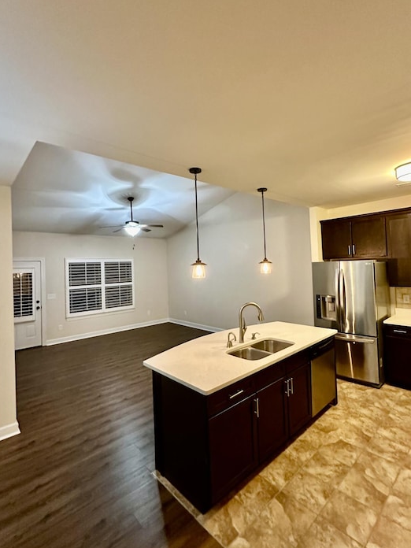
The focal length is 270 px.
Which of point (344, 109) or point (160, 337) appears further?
point (160, 337)

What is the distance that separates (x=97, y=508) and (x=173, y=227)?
21.1ft

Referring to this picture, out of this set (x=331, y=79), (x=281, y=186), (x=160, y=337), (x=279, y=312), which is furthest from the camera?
(x=160, y=337)

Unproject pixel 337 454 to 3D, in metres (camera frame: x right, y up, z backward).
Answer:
(1.19, -1.61, -2.47)

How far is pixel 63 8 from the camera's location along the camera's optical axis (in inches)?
37.1

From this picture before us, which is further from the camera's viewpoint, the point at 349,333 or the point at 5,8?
the point at 349,333

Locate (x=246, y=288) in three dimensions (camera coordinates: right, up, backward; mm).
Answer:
(977, -326, -6430)

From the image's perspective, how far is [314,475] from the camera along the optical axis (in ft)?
7.42

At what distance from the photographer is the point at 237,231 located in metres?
6.51

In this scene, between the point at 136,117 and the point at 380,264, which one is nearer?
the point at 136,117

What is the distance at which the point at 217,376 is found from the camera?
6.72 ft

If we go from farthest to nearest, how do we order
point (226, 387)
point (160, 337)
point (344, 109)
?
point (160, 337) → point (226, 387) → point (344, 109)

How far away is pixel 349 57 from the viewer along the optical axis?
1160 mm

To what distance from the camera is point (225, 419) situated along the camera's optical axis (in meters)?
2.02

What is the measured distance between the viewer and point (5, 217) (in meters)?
2.96

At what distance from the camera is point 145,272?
8.34 m

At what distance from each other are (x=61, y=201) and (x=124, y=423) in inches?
155

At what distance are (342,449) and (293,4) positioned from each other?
3177 millimetres

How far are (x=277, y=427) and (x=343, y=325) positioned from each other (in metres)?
2.05

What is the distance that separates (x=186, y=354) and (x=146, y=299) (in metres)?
6.02

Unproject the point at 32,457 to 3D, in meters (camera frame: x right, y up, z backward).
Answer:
(-1.57, -1.68, -2.72)

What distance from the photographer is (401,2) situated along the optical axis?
90cm

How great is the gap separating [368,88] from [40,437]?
160 inches
